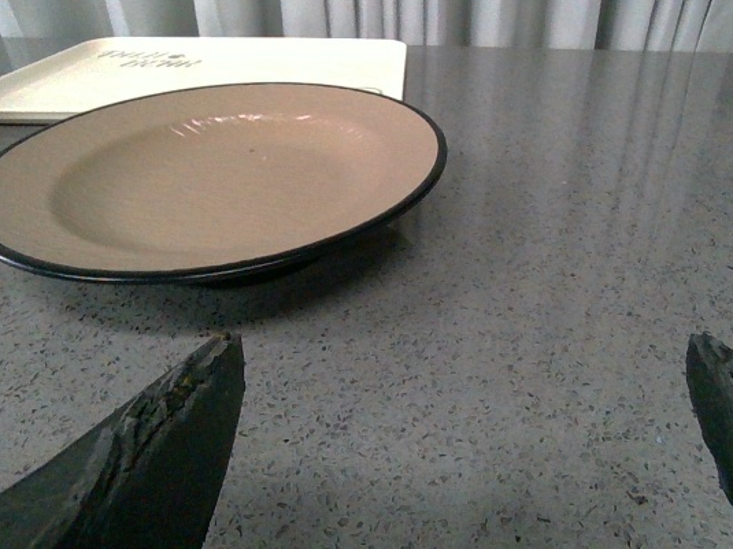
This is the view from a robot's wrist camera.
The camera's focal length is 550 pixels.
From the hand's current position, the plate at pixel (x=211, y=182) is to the left.
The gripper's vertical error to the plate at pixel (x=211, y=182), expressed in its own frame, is 6 cm down.
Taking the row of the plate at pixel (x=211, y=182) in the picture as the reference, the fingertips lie below it.
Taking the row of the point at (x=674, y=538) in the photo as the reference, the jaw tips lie above it.
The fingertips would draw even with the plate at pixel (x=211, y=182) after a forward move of 20 cm.
